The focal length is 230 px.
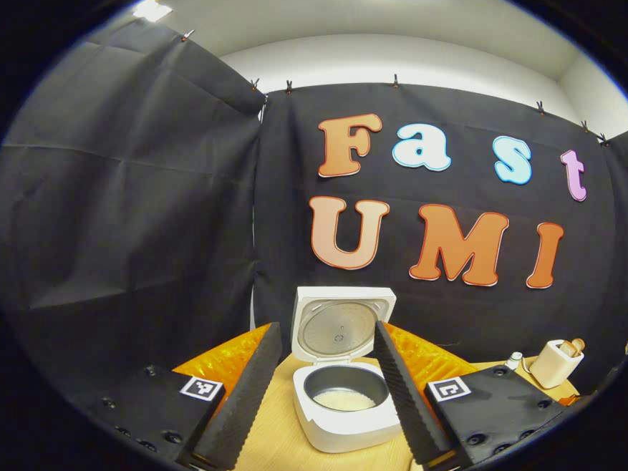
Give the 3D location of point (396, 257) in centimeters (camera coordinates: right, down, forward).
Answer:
(31.1, 9.5, 82.2)

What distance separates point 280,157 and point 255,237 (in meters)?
0.445

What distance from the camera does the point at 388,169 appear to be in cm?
83.2

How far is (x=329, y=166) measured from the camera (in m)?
0.924

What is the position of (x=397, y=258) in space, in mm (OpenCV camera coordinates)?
(314, 98, 821)

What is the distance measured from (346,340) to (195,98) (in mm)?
1049

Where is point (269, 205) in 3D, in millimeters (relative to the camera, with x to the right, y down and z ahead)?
(-207, -156, 1039)

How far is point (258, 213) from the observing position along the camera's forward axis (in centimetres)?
105.7

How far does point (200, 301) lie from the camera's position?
76.8cm

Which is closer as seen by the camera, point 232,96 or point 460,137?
point 460,137

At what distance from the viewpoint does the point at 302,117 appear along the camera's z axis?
973 millimetres

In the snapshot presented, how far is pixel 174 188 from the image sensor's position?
0.647 meters

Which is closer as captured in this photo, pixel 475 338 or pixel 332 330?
pixel 332 330

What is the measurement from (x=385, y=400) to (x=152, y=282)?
0.741 metres

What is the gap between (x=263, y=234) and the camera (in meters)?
1.054

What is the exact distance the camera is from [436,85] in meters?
0.758

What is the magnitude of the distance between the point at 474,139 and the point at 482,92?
40.7 centimetres

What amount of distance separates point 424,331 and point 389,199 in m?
0.621

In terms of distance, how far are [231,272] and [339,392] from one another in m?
0.686

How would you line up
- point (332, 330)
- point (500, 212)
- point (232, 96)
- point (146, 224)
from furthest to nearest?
point (232, 96) > point (500, 212) > point (146, 224) > point (332, 330)

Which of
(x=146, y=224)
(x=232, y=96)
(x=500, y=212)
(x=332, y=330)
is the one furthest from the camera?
(x=232, y=96)

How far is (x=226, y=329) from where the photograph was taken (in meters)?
0.886
